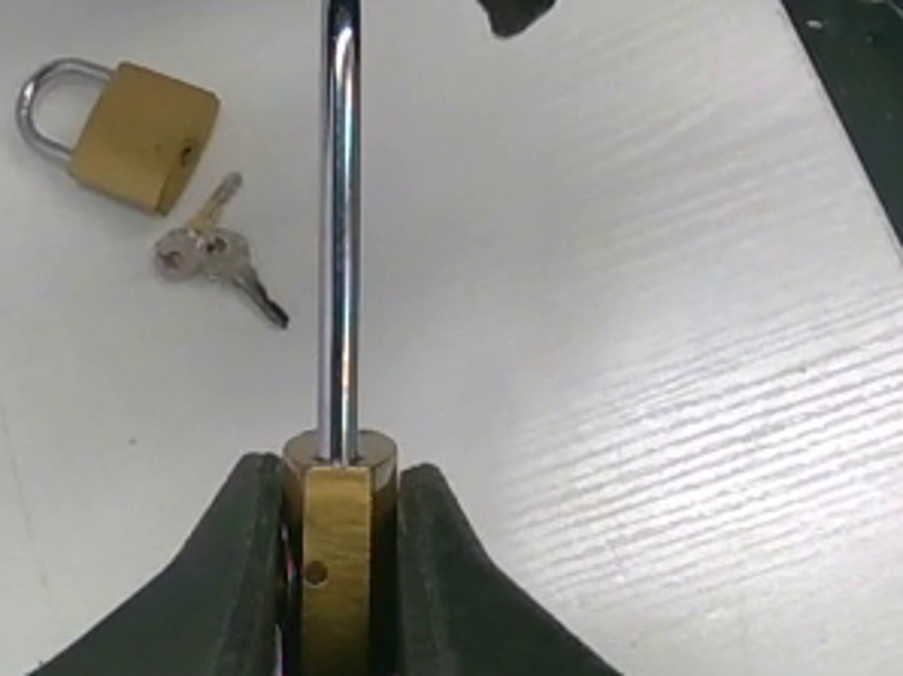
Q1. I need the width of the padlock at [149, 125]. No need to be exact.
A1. About 4 cm.

